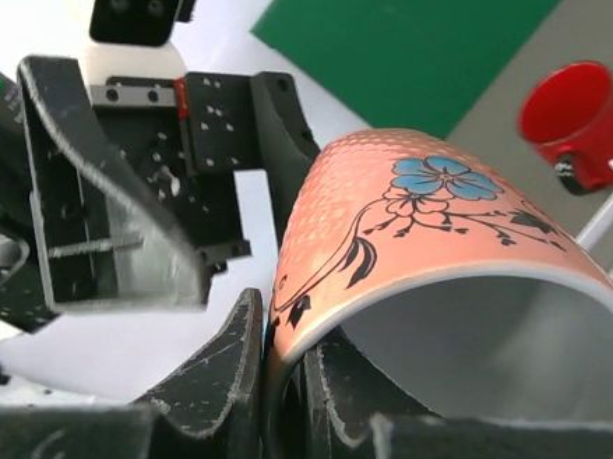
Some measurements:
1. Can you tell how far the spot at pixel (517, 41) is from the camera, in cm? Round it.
I'd say 69 cm.
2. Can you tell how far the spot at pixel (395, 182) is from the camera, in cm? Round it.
I'd say 13 cm.
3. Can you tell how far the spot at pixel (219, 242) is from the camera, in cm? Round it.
I'd say 28 cm.
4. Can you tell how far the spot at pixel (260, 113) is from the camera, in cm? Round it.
I'd say 28 cm.
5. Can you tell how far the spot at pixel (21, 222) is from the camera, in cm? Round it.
I'd say 30 cm.
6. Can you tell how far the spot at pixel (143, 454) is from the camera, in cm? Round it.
I'd say 3 cm.
